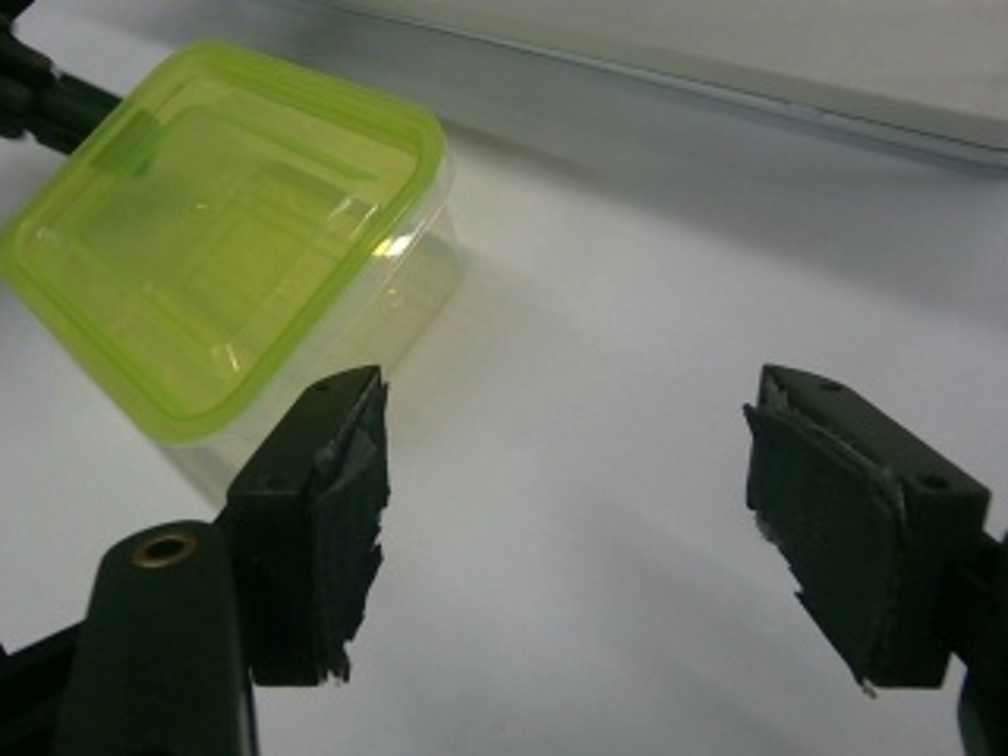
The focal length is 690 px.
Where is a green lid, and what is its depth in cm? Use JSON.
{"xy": [181, 253], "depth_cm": 20.3}
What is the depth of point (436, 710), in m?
0.17
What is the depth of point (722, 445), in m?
0.17
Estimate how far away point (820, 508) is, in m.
0.08
